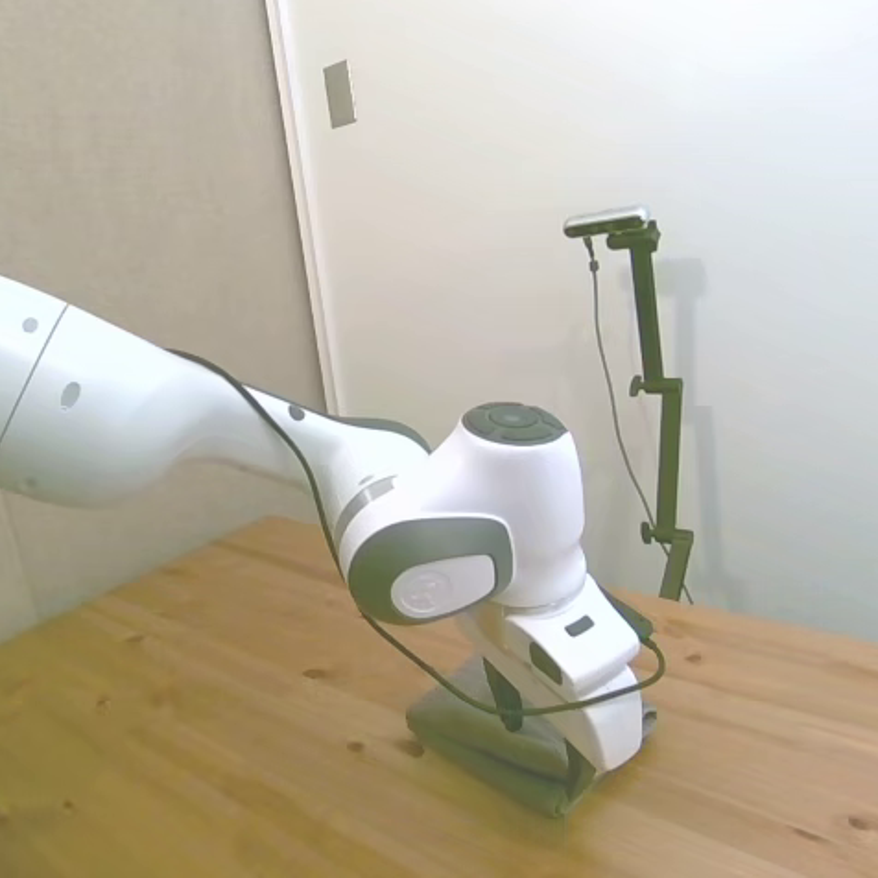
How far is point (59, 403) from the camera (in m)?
0.360
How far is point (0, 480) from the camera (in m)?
0.375
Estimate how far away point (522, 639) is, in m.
0.515
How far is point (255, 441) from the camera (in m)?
0.521
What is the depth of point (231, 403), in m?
0.494
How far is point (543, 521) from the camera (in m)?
0.475
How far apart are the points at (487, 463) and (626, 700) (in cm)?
19.5
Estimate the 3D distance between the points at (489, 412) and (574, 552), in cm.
11.6
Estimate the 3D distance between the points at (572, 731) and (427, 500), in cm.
22.4
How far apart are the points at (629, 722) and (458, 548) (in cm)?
18.5
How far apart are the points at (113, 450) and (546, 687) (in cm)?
36.7
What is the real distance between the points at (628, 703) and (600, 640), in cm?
4.8
